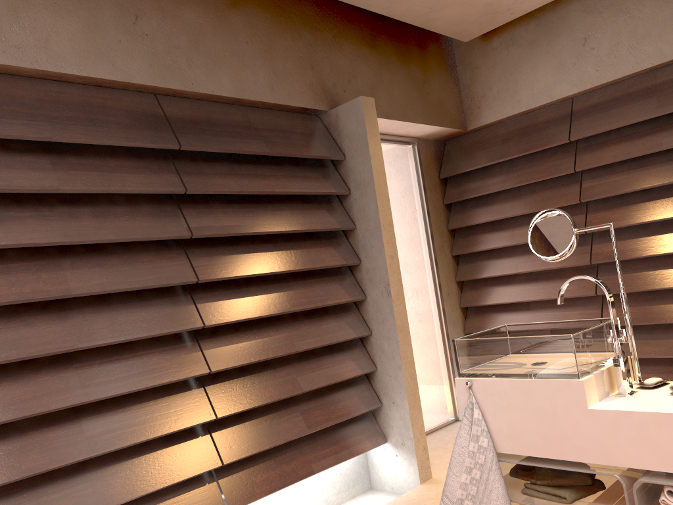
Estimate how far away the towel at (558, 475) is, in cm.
185.1
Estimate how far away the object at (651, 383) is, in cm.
174.1
